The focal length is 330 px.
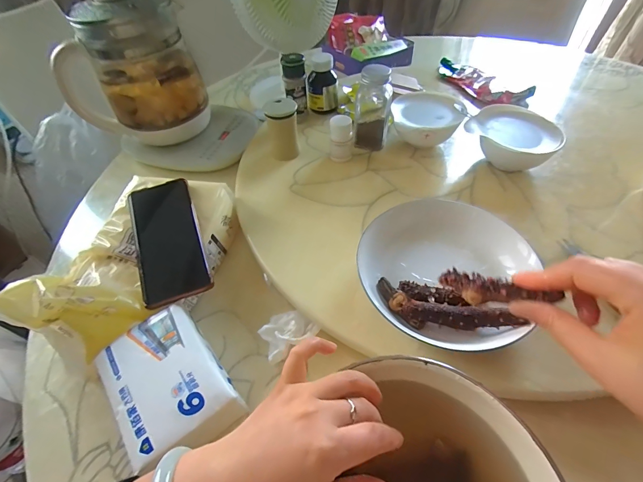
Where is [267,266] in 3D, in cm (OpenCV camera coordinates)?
(-6.6, 3.1, 39.8)

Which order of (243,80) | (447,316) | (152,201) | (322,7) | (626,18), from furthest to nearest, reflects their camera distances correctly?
(626,18)
(243,80)
(322,7)
(152,201)
(447,316)

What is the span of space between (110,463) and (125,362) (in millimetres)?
92

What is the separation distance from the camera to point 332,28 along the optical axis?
770 mm

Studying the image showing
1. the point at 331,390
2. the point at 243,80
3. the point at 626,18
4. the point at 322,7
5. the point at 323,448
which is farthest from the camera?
the point at 626,18

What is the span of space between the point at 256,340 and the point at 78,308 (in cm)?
18.2

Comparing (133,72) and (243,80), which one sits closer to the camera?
(133,72)

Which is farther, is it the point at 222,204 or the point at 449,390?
the point at 222,204

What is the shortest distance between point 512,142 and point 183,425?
0.50m

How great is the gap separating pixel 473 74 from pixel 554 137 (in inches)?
11.87

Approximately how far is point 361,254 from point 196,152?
370 mm

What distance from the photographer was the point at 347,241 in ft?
1.32

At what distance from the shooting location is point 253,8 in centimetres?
52.2

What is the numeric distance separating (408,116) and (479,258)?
0.815 ft

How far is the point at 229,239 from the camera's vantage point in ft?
1.50

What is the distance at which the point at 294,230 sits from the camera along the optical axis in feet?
1.39

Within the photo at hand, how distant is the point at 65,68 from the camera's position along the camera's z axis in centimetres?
48.0

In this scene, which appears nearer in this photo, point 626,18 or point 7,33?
point 7,33

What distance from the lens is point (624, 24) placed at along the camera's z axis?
1093 millimetres

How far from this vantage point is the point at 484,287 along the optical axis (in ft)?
0.80

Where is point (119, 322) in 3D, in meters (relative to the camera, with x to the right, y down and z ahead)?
(-0.208, 0.084, 0.335)

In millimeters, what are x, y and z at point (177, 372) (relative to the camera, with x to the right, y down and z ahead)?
(-133, 122, 301)

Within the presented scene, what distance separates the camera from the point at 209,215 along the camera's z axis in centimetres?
40.9
